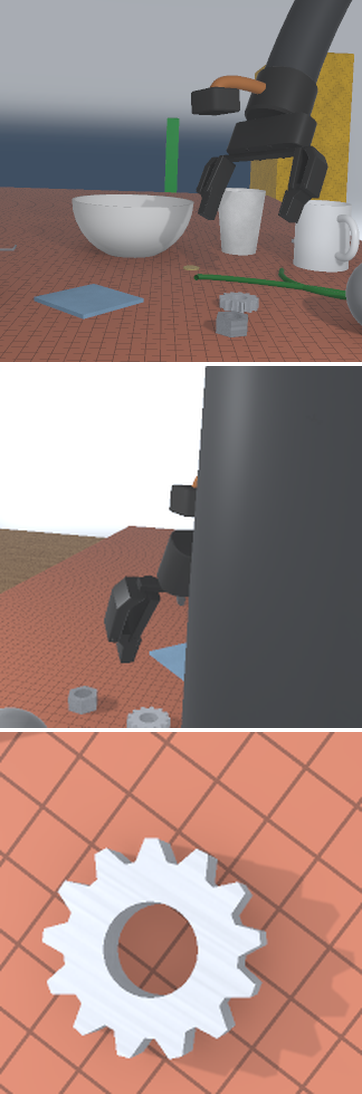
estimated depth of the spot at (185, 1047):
18.2 cm
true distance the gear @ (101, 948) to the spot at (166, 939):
1.4 cm
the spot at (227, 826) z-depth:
18.9 cm
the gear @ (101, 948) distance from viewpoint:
18.2 cm
